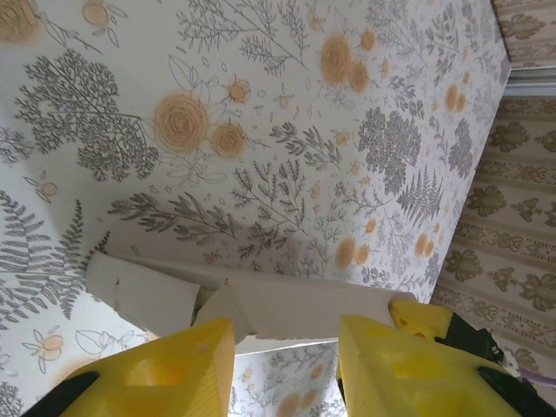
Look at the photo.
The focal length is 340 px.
Input: Report the depth value at the box at (295, 304). Give it in metres.
Output: about 0.152 m
Input: Determine whether the spot at (229, 186) is located at a distance greater than 0.14 m from the camera.
Output: yes
Input: What's the depth of the spot at (359, 120) in this frame, in metres?
Output: about 0.374 m
Input: In this photo, does the spot at (538, 244) lie less than 0.3 m from the point the shot was taken from?
Output: no
Input: Could you estimate how far the spot at (176, 286) is from the camera, in metres?
Output: about 0.142 m
Input: Which is farther away in this picture, the spot at (69, 380) or the spot at (310, 23)?
Output: the spot at (310, 23)
